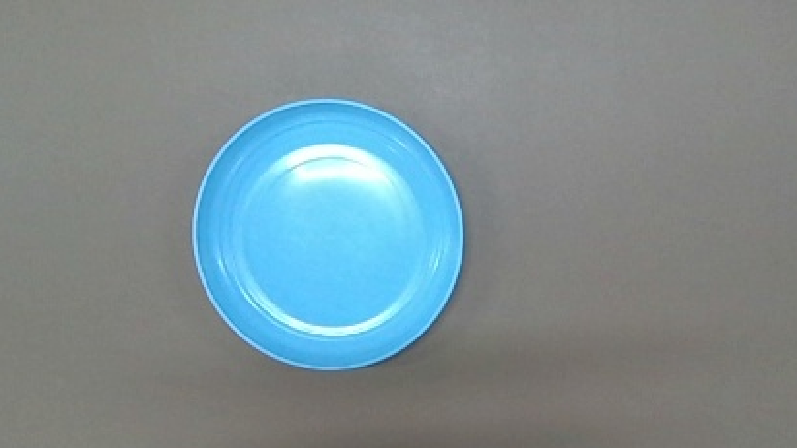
Determine the physical width of the blue plate. The blue plate: about 195 mm.
